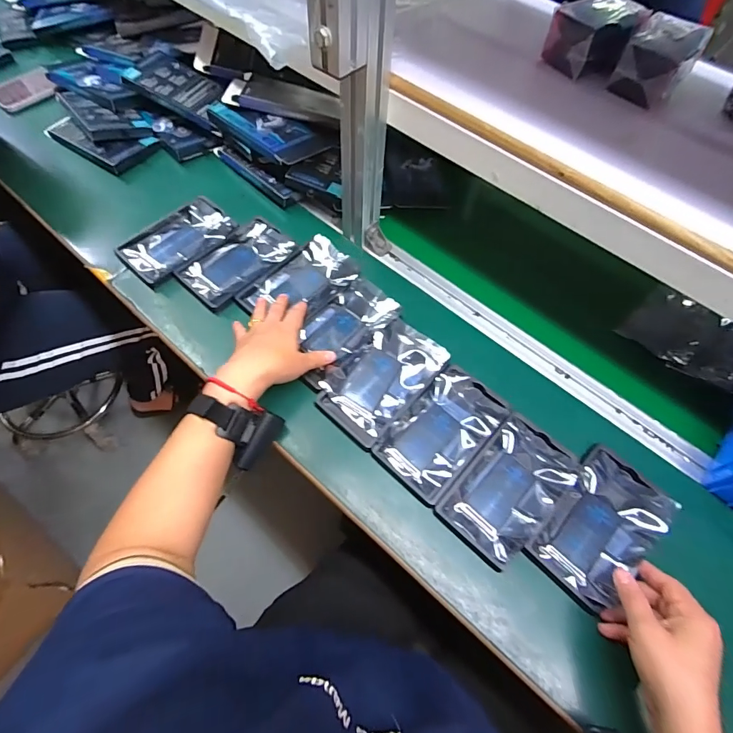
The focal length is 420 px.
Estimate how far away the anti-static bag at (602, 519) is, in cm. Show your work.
Edges: (639, 474), (559, 585)
Actual size: about 14.6 cm
Apparent size = sqrt((639 - 559)^2 + (585 - 474)^2) = 137 px
Depth = focal length * actual size / apparent size = 420 * 14.6 / 137 = 44.8 cm
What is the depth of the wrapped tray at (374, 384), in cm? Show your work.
Edges: (420, 332), (336, 423)
Actual size: about 15.5 cm
Apparent size = sqrt((420 - 336)^2 + (423 - 332)^2) = 124 px
Depth = focal length * actual size / apparent size = 420 * 15.5 / 124 = 52.5 cm
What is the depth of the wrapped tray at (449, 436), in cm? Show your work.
Edges: (481, 383), (399, 481)
Actual size: about 15.2 cm
Apparent size = sqrt((481 - 399)^2 + (481 - 383)^2) = 128 px
Depth = focal length * actual size / apparent size = 420 * 15.2 / 128 = 49.9 cm
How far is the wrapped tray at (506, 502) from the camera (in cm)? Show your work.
Edges: (549, 437), (465, 542)
Actual size: about 15.1 cm
Apparent size = sqrt((549 - 465)^2 + (542 - 437)^2) = 134 px
Depth = focal length * actual size / apparent size = 420 * 15.1 / 134 = 47.3 cm
